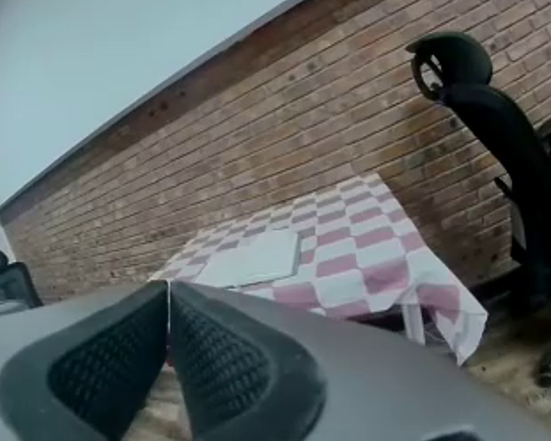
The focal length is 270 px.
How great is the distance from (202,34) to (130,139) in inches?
26.15

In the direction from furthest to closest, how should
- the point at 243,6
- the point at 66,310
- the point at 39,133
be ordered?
1. the point at 39,133
2. the point at 243,6
3. the point at 66,310

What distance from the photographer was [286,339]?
79mm

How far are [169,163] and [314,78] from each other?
2.456 feet

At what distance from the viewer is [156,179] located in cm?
122.3

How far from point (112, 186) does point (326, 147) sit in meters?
1.127

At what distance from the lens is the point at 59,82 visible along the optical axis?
95.7cm

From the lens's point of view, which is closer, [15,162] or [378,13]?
[378,13]

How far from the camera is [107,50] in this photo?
866mm

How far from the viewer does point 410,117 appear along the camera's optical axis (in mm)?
962

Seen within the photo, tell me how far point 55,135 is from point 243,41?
1.162 m

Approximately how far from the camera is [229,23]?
789 mm

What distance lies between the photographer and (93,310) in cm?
7.5

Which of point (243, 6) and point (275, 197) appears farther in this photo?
point (275, 197)

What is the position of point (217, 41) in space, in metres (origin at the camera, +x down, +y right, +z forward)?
(-0.644, -0.173, 0.820)

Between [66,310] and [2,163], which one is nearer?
[66,310]

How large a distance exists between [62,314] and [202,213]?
1.212 meters

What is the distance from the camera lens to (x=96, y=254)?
59.63 inches

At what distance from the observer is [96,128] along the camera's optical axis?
3.385 feet

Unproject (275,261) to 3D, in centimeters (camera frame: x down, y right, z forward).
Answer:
(10.0, 0.1, 69.6)

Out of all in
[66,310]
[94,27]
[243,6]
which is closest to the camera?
[66,310]

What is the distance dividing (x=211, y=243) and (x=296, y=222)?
1.115ft

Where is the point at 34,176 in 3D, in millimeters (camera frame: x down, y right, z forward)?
(-209, -1522, 1242)
